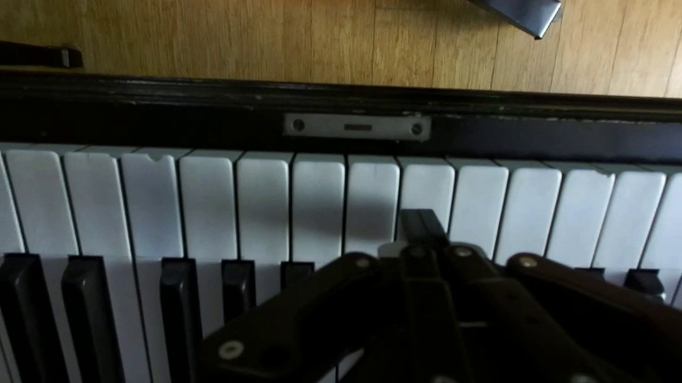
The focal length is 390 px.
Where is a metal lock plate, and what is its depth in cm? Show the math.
Pixel: (356, 128)
Edges: (284, 125), (430, 129)
Apparent span = sqrt((430 - 284)^2 + (129 - 125)^2) = 146 px
Real span: about 6.8 cm
Distance = focal length * real span / apparent span = 390 * 6.8 / 146 = 18.2 cm
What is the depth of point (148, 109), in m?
0.175
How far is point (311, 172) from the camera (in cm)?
16.6
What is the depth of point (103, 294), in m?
0.179
